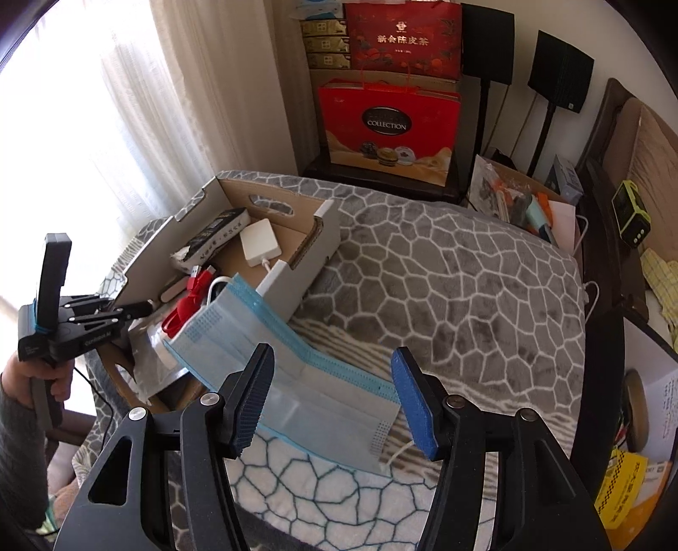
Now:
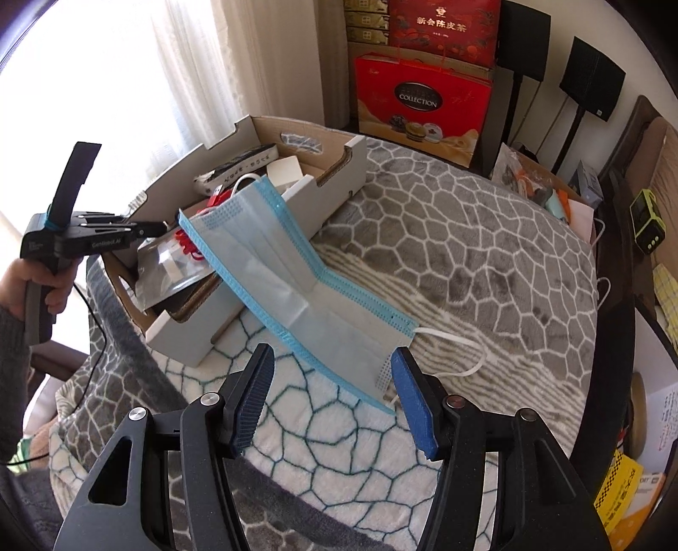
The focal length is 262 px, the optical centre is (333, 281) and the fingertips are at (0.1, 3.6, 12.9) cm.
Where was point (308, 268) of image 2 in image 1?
[294, 355]
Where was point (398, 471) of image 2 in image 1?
[399, 518]
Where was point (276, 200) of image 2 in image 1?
[252, 298]
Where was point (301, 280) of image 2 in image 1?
[288, 368]
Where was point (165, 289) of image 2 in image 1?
[162, 377]
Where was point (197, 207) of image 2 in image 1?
[178, 286]
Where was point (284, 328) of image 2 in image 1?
[278, 432]
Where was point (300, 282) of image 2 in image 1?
[288, 370]
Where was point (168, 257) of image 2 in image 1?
[158, 341]
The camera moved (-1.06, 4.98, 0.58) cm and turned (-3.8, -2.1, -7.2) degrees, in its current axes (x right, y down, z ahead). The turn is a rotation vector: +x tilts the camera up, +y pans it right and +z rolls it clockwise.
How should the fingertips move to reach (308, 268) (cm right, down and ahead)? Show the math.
Match in image 1: (294, 355)
Lens distortion: small
With the camera's turn undone = (294, 355) rotated by (3.8, 2.1, 7.2) degrees = (297, 332)
Shift in y = 332 - 268 = 64 px
Pixels from centre = 332 - 281 = 51 px
Depth = (focal length * move down - pixels from centre * move ahead) / shift = (262 * 4.98 - 51 * 0.58) / 64 = (1304.76 - 29.58) / 64 = 1275.18 / 64 = 19.9 cm
Right of the camera = (x - centre x) * depth / focal length = (308 - 333) * 19.9 / 262 = -1.9 cm
Down from the camera = (y - centre y) * depth / focal length = (268 - 281) * 19.9 / 262 = -1.0 cm
From the fingertips = (right, down, depth) - fingertips = (-1.9, -1.0, 19.9) - (0.1, 3.6, 12.9) = (-2.0, -4.6, 7.0) cm
Would the fingertips close on that exact spot? no
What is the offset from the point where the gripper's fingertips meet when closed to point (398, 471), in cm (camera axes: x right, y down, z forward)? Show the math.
Match in image 1: (399, 518)
Lens distortion: too large to triangulate
Depth by eye ≈ 13.9 cm
Right of the camera ≈ 4.4 cm
Down from the camera ≈ 13.0 cm
From the fingertips = (right, down, depth) - fingertips = (4.4, 13.0, 13.9) - (0.1, 3.6, 12.9) = (4.3, 9.4, 1.0) cm
Would the fingertips close on that exact spot? no
